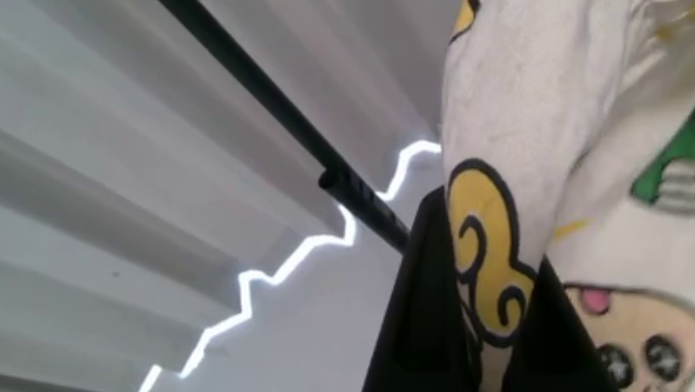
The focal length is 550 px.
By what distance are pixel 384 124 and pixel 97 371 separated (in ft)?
2.97

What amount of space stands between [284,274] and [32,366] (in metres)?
0.58

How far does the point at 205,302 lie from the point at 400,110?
663mm

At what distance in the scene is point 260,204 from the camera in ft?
4.13

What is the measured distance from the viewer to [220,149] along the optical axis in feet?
3.65

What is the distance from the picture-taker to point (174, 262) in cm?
126.6

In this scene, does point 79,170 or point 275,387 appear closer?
point 79,170

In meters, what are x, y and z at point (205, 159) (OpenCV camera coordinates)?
(-0.274, -0.070, 1.114)

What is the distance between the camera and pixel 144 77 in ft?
3.08

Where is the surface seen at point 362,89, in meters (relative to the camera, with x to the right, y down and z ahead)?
(0.036, -0.233, 1.205)

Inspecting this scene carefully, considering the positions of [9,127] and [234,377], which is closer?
[9,127]

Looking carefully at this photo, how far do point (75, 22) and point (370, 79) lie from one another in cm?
56.4

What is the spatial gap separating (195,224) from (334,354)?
44.0cm

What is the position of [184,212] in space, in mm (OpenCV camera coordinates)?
(-336, 37, 1182)

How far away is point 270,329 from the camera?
1.42 metres

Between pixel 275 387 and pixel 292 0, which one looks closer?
pixel 292 0

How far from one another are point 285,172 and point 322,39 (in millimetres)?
310

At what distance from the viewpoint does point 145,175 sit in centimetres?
108.2

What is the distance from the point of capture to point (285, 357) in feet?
4.47

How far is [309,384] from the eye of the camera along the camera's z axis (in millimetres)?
1297

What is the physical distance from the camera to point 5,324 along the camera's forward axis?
3.651 feet
